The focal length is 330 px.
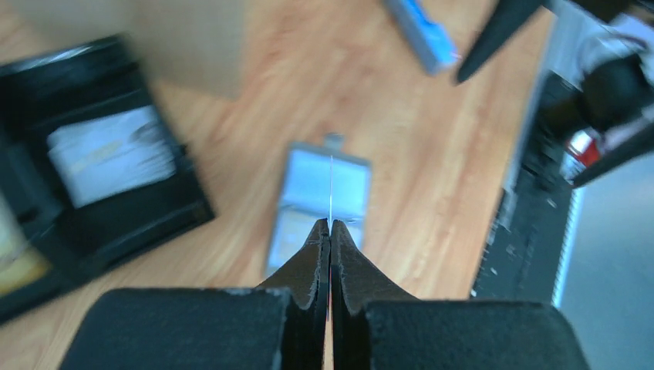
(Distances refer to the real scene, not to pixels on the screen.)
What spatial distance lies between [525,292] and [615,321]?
0.162 meters

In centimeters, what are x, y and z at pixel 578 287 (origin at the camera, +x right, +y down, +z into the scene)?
(34.6, 14.0, 46.4)

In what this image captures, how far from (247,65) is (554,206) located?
1.553ft

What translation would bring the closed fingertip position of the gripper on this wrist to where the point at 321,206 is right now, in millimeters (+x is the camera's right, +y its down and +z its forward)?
(-11, 4, 229)

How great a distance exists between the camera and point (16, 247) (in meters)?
0.283

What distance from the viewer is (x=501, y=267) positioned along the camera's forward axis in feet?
1.427

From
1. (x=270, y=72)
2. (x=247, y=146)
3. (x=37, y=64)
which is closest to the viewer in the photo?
(x=37, y=64)

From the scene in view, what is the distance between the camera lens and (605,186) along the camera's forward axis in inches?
20.98

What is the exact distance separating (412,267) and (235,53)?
30.4cm

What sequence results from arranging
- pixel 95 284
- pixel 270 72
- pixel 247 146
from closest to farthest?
pixel 95 284, pixel 247 146, pixel 270 72

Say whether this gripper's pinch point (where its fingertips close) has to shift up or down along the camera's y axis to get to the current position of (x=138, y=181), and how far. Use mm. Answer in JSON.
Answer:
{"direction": "up", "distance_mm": 24}

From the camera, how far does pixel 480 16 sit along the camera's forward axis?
21.65 inches

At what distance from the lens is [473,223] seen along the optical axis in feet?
1.456

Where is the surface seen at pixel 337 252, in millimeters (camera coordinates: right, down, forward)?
(1, 20, 104)

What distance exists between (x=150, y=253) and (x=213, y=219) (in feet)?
0.236

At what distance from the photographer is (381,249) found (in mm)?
397

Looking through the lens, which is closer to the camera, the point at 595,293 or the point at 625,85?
the point at 625,85

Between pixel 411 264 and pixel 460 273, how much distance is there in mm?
70

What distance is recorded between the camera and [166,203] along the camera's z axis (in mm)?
335

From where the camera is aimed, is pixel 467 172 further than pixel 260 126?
Yes

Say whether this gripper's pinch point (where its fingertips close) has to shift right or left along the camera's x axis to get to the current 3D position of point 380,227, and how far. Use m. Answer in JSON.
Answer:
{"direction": "right", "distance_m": 0.059}

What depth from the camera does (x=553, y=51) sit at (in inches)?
22.80

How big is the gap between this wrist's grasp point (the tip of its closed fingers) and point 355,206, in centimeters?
24.3

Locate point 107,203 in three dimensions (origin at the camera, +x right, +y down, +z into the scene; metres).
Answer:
(-0.216, 0.014, 0.317)

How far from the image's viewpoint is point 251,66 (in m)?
0.408

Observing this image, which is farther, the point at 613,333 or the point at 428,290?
the point at 613,333

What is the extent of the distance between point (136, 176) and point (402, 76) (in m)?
0.357
